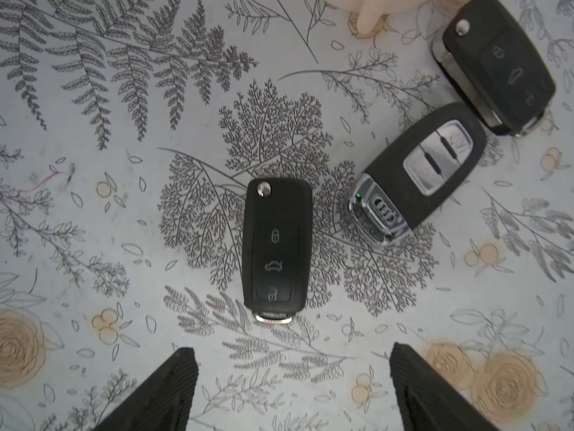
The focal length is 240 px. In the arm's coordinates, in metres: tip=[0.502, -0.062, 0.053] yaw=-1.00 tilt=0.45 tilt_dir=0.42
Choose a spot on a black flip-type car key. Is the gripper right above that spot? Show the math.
Black flip-type car key: pixel (276, 237)
Where the gripper would land: (284, 315)
Gap right in the picture ≈ -0.004 m
Gap up in the picture ≈ 0.042 m
Picture right, in the arm's axes = (cos(yaw), sin(yaw)) = (cos(-1.00), sin(-1.00)) = (0.540, -0.841)
Picture up, in the arm's axes = (-sin(yaw), cos(yaw)) = (0.841, 0.540)
Move = gap right * picture right + gap up * picture up = -0.004 * (0.540, -0.841) + 0.042 * (0.841, 0.540) = (0.033, 0.026) m
Goal = tip + move = (0.502, -0.062) + (0.033, 0.026) = (0.535, -0.036) m
Distance to move = sqrt(0.033^2 + 0.026^2) = 0.042 m
Lined up (within 0.02 m)? 0.042 >= 0.02, so no
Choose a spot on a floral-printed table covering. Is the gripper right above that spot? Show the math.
Floral-printed table covering: pixel (118, 112)
Where the gripper would land: (284, 315)
Gap right in the picture ≈ -0.085 m
Gap up in the picture ≈ 0.101 m
Picture right, in the arm's axes = (cos(yaw), sin(yaw)) = (cos(-1.00), sin(-1.00)) = (0.540, -0.841)
Picture up, in the arm's axes = (-sin(yaw), cos(yaw)) = (0.841, 0.540)
Move = gap right * picture right + gap up * picture up = -0.085 * (0.540, -0.841) + 0.101 * (0.841, 0.540) = (0.039, 0.126) m
Goal = tip + move = (0.502, -0.062) + (0.039, 0.126) = (0.541, 0.064) m
Distance to move = sqrt(0.039^2 + 0.126^2) = 0.132 m
Lined up (within 0.02 m)? 0.132 >= 0.02, so no
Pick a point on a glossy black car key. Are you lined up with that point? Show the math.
Glossy black car key: pixel (486, 55)
Where the gripper would land: (284, 315)
Gap right in the picture ≈ 0.098 m
Gap up in the picture ≈ 0.125 m
Picture right, in the arm's axes = (cos(yaw), sin(yaw)) = (cos(-1.00), sin(-1.00)) = (0.540, -0.841)
Picture up, in the arm's axes = (-sin(yaw), cos(yaw)) = (0.841, 0.540)
Move = gap right * picture right + gap up * picture up = 0.098 * (0.540, -0.841) + 0.125 * (0.841, 0.540) = (0.158, -0.015) m
Goal = tip + move = (0.502, -0.062) + (0.158, -0.015) = (0.660, -0.077) m
Distance to move = sqrt(0.158^2 + (-0.015)^2) = 0.159 m
Lined up (within 0.02 m)? 0.159 >= 0.02, so no
